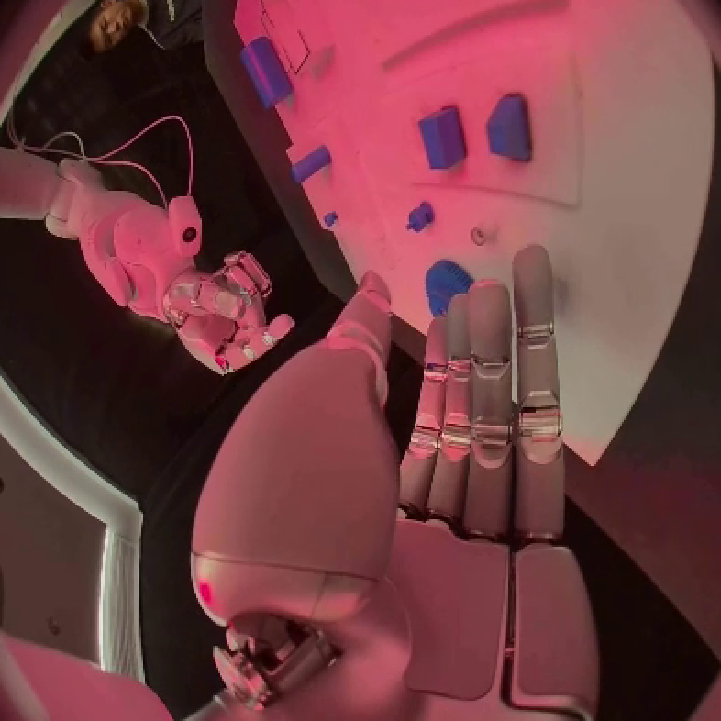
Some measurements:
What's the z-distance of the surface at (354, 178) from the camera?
0.213 m.
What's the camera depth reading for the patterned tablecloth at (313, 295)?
Can't see any patterned tablecloth.
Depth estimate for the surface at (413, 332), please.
0.336 m.
